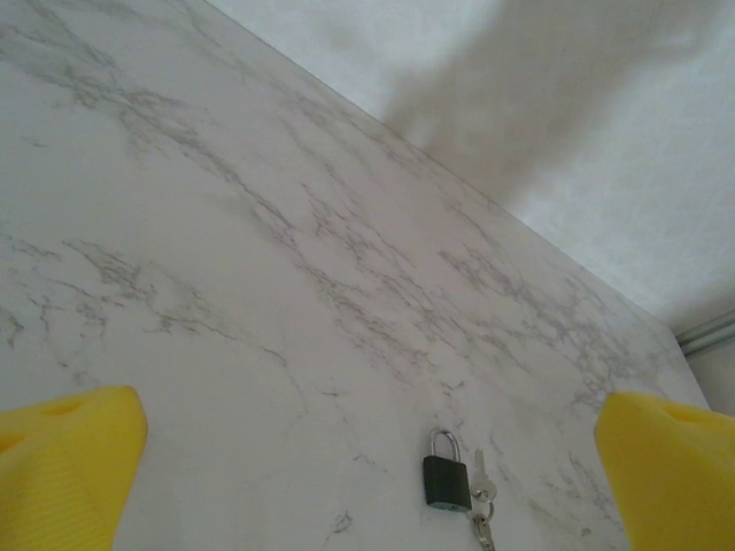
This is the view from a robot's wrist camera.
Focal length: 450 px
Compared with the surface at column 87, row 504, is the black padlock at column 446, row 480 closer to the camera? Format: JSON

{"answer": false}

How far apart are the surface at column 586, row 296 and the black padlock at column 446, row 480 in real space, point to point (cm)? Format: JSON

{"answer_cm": 44.0}

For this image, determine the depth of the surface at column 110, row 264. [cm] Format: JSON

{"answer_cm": 23.6}

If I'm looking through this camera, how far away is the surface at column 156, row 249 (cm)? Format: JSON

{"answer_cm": 25.9}

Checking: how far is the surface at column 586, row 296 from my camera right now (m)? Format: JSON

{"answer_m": 0.621}

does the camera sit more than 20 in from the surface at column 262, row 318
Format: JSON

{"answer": false}

